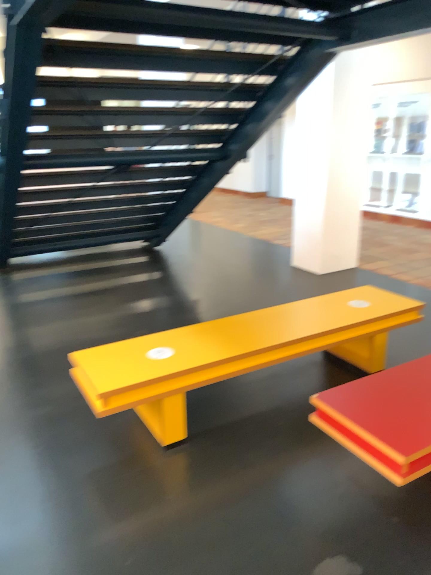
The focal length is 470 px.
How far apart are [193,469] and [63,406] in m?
0.98

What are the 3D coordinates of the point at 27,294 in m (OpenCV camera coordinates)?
(-1.92, 0.13, 4.87)

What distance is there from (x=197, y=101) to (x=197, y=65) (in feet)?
1.38

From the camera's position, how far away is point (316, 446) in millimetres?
2486

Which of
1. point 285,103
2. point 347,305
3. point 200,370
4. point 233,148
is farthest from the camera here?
point 233,148

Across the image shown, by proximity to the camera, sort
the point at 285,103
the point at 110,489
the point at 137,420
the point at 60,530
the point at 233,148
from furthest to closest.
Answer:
the point at 233,148
the point at 285,103
the point at 137,420
the point at 110,489
the point at 60,530

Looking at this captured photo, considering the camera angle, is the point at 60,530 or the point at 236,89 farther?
the point at 236,89

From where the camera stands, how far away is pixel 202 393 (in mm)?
2904

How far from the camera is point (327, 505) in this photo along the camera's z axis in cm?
209

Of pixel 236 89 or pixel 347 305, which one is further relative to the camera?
pixel 236 89

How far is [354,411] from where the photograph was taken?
2.01m

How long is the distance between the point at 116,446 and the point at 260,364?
877mm

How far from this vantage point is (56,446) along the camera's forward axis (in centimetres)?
250

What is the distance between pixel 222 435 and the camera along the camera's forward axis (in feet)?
8.52

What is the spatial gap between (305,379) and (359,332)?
0.48 meters

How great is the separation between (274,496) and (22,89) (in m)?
2.71

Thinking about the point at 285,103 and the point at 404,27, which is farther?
the point at 285,103

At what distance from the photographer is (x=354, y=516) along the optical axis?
2.02 m

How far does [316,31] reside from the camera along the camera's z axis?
119 inches

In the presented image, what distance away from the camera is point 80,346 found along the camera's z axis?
3676 mm

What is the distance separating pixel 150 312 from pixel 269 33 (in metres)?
2.51

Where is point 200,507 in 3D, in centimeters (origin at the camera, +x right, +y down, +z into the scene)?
(-6, 100, 209)

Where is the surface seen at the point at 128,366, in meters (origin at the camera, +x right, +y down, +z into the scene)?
(-0.44, 0.43, 2.41)
